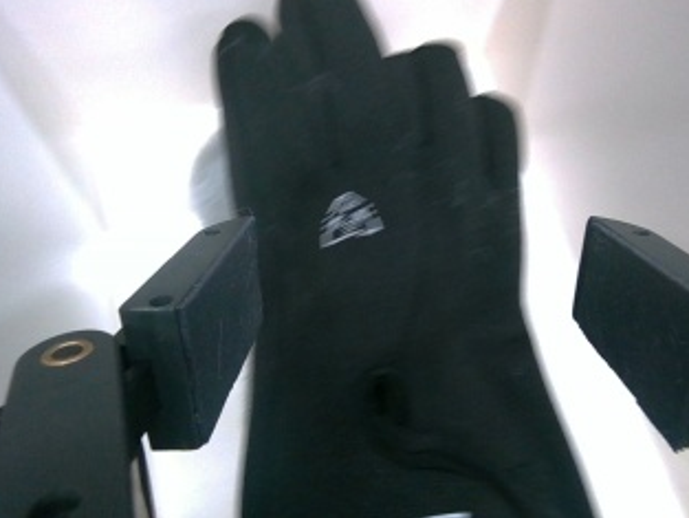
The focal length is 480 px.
[request] how much farther is the spot at (x=646, y=190) compared to the spot at (x=5, y=336)
A) 3.7 cm
B) 6.5 cm
C) 20.2 cm
D) 11.5 cm
[reply] A)
[request] Checking: how far is the spot at (x=540, y=329) from my camera right now?
A) 22.2 cm
B) 36.5 cm
C) 60.0 cm
[reply] A)
[request] The spot at (x=580, y=245) — depth?
A) 38.3 cm
B) 23.6 cm
[reply] B)
[request] Say how far the spot at (x=646, y=190) is from the spot at (x=580, y=245).
A) 8.5 cm
B) 5.5 cm
[reply] B)
[request] Depth check: which is nearer the camera, the spot at (x=553, y=311) or the spot at (x=670, y=62)?
A) the spot at (x=670, y=62)
B) the spot at (x=553, y=311)
[reply] B)
[request] How much distance separates the camera from the spot at (x=51, y=283)?
A) 15.4 cm
B) 21.7 cm
C) 10.9 cm
D) 7.7 cm
[reply] B)
[request] how far apart the spot at (x=51, y=283) and the spot at (x=553, y=311)
A) 2.9 cm
B) 11.5 cm
C) 5.8 cm
D) 22.8 cm
[reply] D)
